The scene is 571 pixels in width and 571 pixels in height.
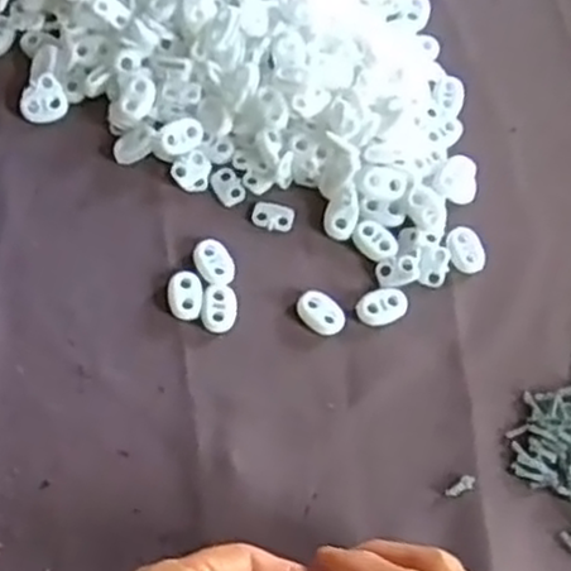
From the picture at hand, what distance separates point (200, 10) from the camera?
0.443 m

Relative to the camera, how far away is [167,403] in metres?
0.388

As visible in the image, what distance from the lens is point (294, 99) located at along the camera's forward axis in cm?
43.4

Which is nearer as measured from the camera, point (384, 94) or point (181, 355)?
point (181, 355)

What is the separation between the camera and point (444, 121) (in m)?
0.459

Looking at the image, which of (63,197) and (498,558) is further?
(63,197)

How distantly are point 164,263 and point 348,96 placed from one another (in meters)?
0.116

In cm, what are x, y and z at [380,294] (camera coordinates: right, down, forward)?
(4.3, 0.5, 41.6)

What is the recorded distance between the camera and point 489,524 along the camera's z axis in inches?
14.93

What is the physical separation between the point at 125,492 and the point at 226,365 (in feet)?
0.231

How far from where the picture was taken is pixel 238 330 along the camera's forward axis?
0.406 meters

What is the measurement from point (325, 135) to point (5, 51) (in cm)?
16.6

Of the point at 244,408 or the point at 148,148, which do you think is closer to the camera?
the point at 244,408

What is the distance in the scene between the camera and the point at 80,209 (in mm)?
424

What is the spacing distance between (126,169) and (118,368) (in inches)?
3.95

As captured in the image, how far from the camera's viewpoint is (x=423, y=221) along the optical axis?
0.431 meters

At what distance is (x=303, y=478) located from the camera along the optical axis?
0.381 meters

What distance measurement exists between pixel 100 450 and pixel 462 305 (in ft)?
0.573

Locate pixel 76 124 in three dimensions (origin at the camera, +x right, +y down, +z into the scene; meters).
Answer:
(-0.101, -0.077, 0.443)

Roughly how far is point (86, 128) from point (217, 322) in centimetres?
12.0

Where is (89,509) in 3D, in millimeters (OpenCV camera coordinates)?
(-81, 92, 366)
